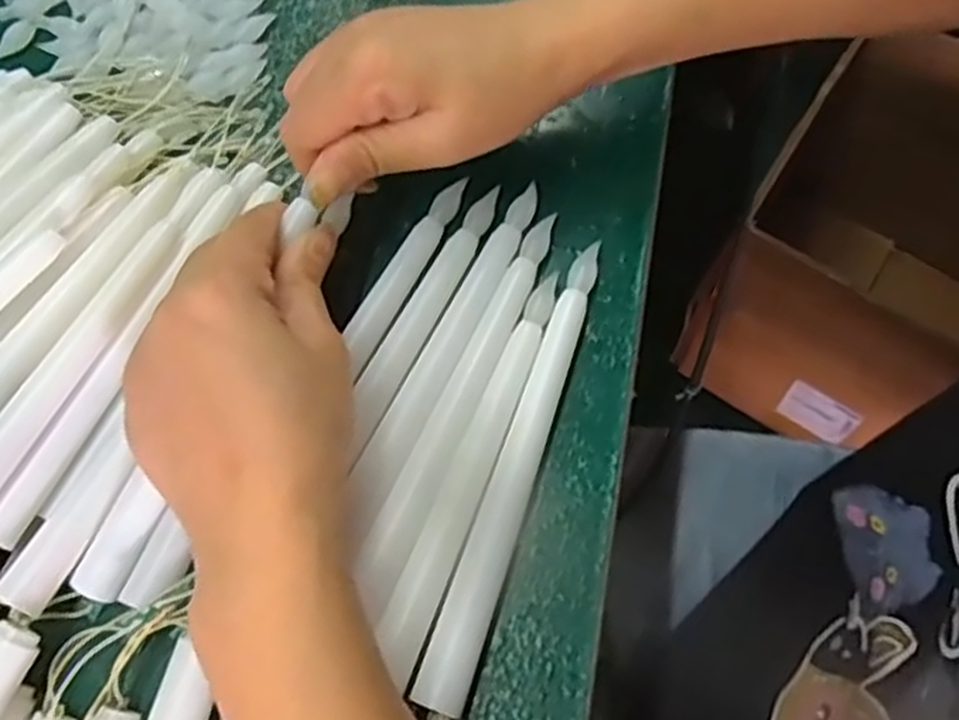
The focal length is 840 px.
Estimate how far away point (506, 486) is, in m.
0.29
